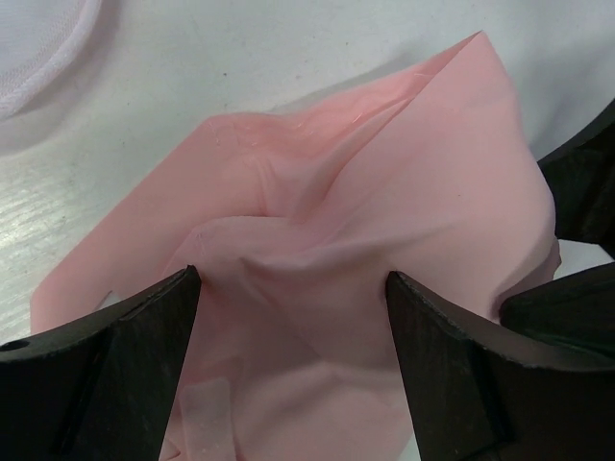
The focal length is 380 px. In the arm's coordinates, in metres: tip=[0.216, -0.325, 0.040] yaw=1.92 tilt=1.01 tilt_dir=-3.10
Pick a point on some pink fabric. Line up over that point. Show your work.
Pink fabric: at (408, 173)
Where the gripper would land: (291, 277)
Offset right in the image ≈ 0.042 m
Offset up in the image ≈ 0.042 m
Image right, in the arm's axes = (cos(yaw), sin(yaw)) = (cos(1.92), sin(1.92)) = (-0.342, 0.940)
Image up, in the arm's axes = (-sin(yaw), cos(yaw)) = (-0.940, -0.342)
Move = offset right · image right + offset up · image up = 0.042 · (-0.342, 0.940) + 0.042 · (-0.940, -0.342) = (-0.054, 0.025) m
Target = tip + move = (0.216, -0.325) + (-0.054, 0.025) = (0.162, -0.300) m
Distance to move = √((-0.054)² + 0.025²) = 0.060 m
Lined up before moving (within 0.02 m)? 0.060 ≥ 0.02, so no
